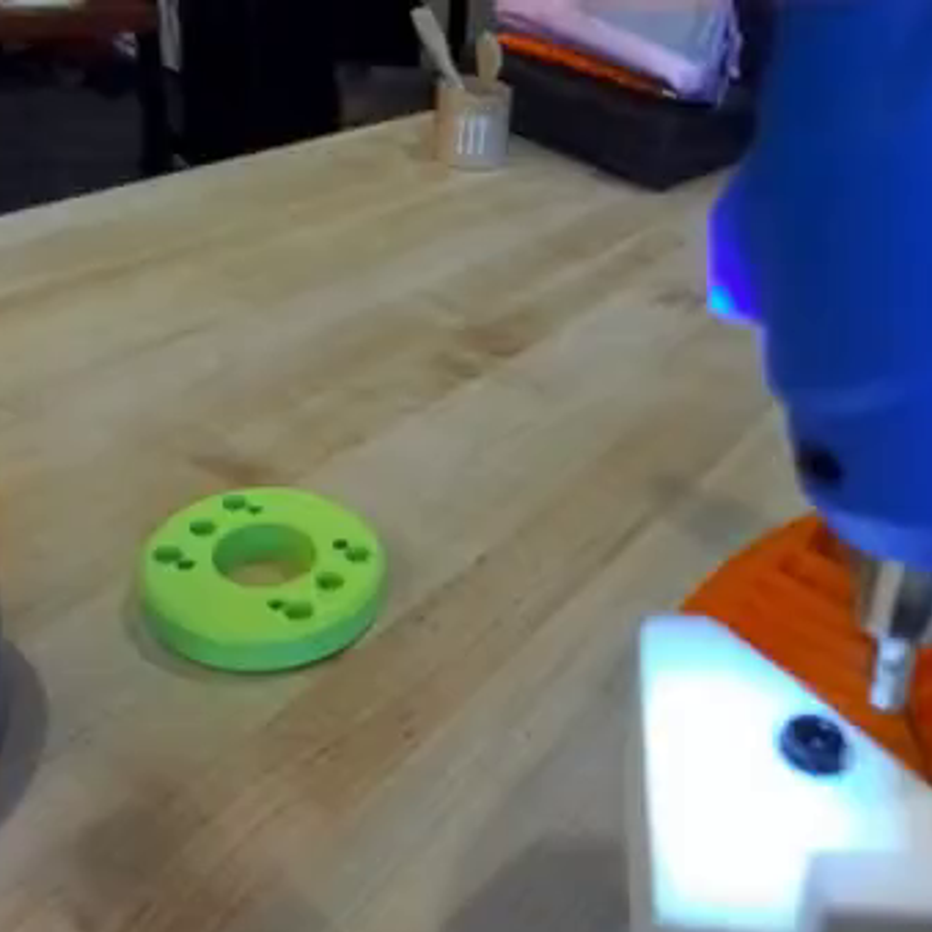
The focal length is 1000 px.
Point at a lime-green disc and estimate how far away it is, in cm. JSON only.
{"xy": [262, 564], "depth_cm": 39.7}
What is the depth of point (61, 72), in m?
3.361
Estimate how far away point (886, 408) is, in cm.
8.7
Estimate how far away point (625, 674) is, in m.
0.387
